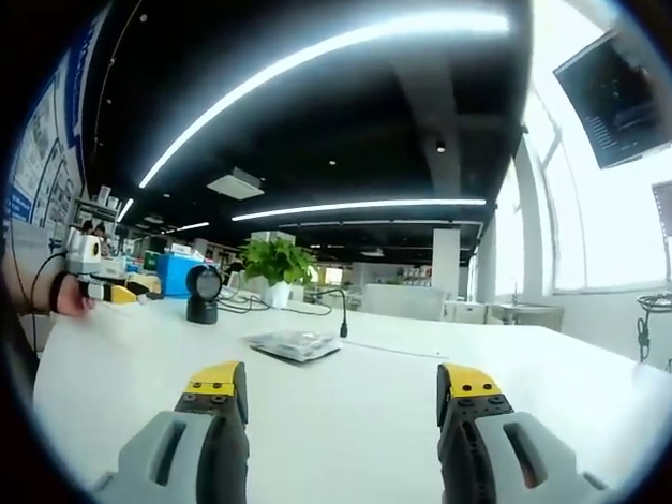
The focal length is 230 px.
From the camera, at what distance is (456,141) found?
7.725ft

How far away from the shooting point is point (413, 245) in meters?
5.456

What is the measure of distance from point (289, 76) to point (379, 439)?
2.658 m

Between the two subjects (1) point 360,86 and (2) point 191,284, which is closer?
(2) point 191,284

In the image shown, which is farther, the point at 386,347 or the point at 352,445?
the point at 386,347

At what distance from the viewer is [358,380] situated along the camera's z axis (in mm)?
276

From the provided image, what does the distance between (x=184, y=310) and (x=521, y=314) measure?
1.896m

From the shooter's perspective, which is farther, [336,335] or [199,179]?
[199,179]

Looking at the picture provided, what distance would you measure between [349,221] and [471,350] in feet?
16.046

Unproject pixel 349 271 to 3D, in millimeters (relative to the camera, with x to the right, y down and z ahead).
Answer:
(338, 481, 5503)

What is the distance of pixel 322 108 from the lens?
2.287m

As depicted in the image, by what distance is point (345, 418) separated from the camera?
17.3 centimetres

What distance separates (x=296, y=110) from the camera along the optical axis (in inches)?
92.11

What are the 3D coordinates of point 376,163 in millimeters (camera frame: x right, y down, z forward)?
(596, -1332, 3199)

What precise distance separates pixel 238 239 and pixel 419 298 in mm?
5650

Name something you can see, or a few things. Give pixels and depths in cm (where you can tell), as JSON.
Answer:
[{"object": "sheet goods", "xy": [295, 344], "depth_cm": 38.0}, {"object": "thin cable", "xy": [344, 330]}, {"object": "black scanner", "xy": [203, 293], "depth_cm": 45.3}]

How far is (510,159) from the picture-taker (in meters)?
2.286

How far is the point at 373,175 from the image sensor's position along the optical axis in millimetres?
3499
